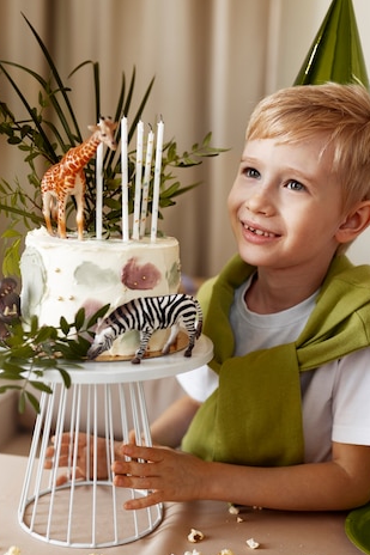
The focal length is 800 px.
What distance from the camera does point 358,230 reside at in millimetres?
1278

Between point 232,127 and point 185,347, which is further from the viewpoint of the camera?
point 232,127

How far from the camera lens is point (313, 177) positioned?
1193mm

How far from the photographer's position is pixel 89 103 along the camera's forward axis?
7.12 feet

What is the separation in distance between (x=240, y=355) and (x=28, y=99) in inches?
42.8

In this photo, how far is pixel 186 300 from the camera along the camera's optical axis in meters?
1.02

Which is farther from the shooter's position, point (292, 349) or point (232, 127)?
point (232, 127)

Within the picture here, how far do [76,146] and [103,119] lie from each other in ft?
0.29

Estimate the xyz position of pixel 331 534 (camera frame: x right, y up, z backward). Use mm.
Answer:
(202, -356, -1094)

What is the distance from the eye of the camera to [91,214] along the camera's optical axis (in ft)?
3.66

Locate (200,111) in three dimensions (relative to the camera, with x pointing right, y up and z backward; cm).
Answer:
(4, 46, -225)

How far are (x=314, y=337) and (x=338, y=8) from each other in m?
0.64

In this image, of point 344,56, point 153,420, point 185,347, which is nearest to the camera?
point 185,347

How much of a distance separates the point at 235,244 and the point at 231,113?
0.36m

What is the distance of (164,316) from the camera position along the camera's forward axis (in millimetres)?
1002

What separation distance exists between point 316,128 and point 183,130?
1.07 meters

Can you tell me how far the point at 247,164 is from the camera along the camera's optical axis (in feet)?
4.13

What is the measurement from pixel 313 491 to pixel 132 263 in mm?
421

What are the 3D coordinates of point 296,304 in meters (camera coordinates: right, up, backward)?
(0.19, -0.04, -1.34)

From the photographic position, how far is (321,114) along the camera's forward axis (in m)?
1.21

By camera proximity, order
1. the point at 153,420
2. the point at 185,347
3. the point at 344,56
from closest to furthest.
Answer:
the point at 185,347 → the point at 344,56 → the point at 153,420

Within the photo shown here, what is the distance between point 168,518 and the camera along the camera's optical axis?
3.67ft

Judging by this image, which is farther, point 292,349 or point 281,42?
point 281,42
